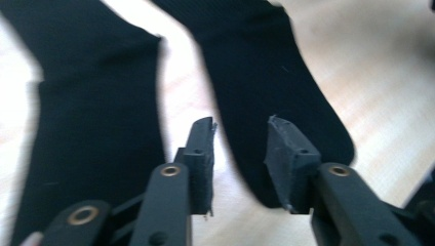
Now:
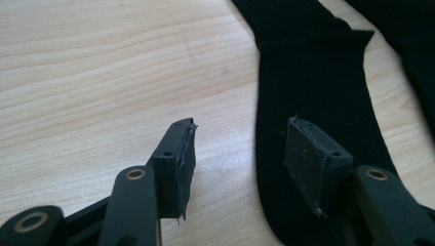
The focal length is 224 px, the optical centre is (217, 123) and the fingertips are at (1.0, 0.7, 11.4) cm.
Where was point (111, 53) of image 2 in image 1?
out of view
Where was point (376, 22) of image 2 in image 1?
[178, 17]
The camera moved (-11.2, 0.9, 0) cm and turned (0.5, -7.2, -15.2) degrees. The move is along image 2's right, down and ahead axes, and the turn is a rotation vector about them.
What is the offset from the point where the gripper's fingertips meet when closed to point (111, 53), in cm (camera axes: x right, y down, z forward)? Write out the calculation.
Match in image 1: out of view, so can't triangulate
Depth ~ 16.6 cm
Right of the camera = (x - centre x) * depth / focal length = (111 - 217) * 16.6 / 224 = -7.9 cm
Down from the camera = (y - centre y) * depth / focal length = (53 - 123) * 16.6 / 224 = -5.2 cm
From the fingertips = (right, down, depth) - fingertips = (-7.9, -5.2, 16.6) - (1.0, 0.7, 11.4) = (-8.9, -5.9, 5.2) cm
Between the fingers? no
